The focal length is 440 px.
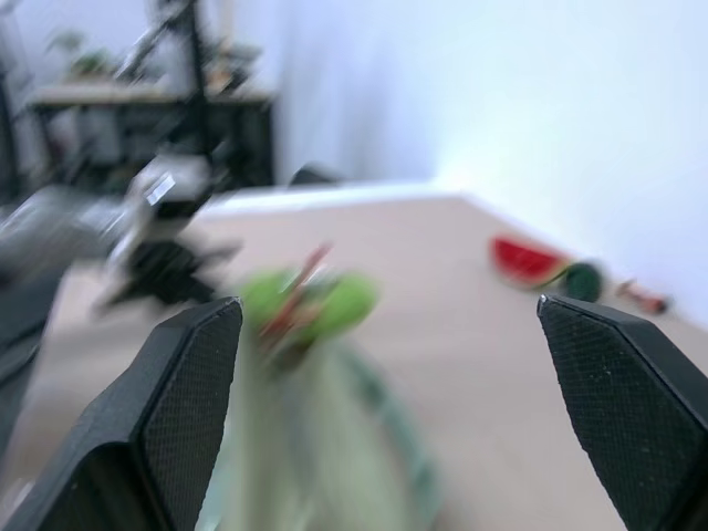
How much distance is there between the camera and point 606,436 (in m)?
0.08

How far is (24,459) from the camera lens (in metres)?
0.34

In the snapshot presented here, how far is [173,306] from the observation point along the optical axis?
39.1cm

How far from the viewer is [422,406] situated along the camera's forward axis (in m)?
0.38

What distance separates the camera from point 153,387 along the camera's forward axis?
6.3 centimetres

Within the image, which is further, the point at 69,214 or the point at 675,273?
the point at 675,273

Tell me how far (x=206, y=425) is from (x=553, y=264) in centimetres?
60.9

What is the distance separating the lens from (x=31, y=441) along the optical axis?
1.153 ft

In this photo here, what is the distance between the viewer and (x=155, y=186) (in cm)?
34.0

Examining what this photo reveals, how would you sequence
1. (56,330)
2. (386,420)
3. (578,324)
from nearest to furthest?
(578,324) < (386,420) < (56,330)

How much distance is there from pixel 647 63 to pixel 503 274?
1.100 feet

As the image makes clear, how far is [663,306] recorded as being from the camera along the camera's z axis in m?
0.54

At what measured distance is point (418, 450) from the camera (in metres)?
0.34

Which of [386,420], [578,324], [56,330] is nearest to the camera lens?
[578,324]

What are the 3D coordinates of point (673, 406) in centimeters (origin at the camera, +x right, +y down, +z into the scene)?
(4.6, 2.0, 6.2)

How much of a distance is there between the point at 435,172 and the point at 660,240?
533 mm

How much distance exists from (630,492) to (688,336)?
53.9 centimetres

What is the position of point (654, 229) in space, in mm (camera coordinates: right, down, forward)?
(416, -50, 589)

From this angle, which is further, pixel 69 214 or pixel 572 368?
pixel 69 214

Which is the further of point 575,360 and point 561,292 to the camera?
point 561,292

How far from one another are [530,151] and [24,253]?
2.454 ft

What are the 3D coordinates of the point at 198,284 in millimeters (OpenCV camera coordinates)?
(-136, 17, 394)

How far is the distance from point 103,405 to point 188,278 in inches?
13.60
